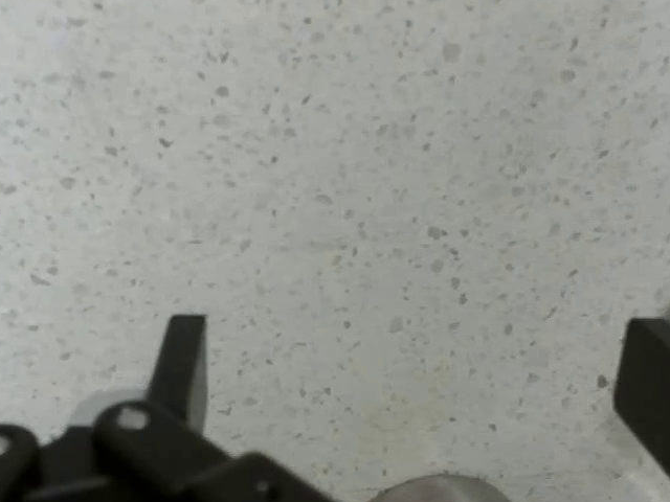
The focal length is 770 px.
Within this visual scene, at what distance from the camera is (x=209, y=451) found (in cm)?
10.4

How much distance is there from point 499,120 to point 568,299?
7.2cm

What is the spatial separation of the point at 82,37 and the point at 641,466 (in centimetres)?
26.2

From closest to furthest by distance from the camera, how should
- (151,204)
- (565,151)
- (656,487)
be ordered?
(151,204) < (565,151) < (656,487)

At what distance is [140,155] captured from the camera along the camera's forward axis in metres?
0.208

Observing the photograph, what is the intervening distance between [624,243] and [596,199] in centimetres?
2.1

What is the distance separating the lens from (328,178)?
8.93 inches

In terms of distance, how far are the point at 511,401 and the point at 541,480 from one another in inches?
1.70

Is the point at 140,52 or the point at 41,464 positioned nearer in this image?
the point at 41,464

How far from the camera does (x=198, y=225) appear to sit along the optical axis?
0.221m

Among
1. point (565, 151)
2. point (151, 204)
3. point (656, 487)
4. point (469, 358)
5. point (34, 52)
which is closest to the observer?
point (34, 52)

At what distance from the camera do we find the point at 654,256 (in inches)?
10.73

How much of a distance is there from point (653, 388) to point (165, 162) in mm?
133

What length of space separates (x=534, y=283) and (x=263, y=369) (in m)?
0.095

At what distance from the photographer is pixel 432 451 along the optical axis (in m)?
0.281

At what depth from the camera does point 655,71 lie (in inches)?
9.59

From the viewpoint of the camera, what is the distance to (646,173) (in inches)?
10.14

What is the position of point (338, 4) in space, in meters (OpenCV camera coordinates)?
(0.001, -0.066, 0.208)

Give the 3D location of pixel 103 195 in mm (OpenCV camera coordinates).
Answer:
(-65, -16, 209)

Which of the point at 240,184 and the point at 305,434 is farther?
the point at 305,434

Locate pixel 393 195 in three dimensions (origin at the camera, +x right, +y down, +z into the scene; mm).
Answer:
(17, -17, 235)

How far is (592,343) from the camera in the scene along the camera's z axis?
281mm
